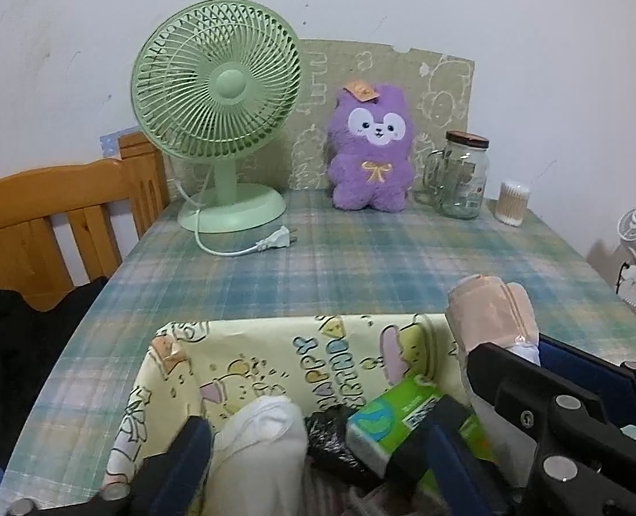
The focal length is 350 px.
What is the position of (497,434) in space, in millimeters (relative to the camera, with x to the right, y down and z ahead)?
(57, 52, 89)

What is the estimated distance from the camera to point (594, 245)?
72.1 cm

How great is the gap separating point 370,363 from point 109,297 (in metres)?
0.321

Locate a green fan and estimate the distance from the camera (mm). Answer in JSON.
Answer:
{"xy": [215, 99], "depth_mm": 363}

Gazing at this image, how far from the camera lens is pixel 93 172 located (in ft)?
1.853

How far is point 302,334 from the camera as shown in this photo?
169 mm

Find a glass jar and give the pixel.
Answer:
[462,174]

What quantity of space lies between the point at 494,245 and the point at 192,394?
46.4 cm

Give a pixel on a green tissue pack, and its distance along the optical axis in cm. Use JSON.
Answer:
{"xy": [394, 415], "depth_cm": 14.6}

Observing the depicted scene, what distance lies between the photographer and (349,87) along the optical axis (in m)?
0.537

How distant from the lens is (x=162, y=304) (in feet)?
1.130

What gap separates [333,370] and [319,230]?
33.2 centimetres

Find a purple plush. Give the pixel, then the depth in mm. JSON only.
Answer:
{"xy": [371, 152], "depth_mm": 524}

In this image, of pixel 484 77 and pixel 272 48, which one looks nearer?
pixel 272 48

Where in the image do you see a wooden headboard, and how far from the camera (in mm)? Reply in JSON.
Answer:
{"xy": [38, 214], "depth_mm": 585}

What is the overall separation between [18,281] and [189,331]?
844 mm

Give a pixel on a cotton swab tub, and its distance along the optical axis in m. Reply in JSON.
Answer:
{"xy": [514, 203], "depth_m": 0.543}

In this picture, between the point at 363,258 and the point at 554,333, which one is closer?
the point at 554,333

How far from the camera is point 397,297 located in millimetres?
358

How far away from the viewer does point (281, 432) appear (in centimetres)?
14.8

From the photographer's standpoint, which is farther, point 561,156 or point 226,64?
point 561,156

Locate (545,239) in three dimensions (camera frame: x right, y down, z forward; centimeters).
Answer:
(38.9, -5.0, 52.1)

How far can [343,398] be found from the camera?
7.41 inches
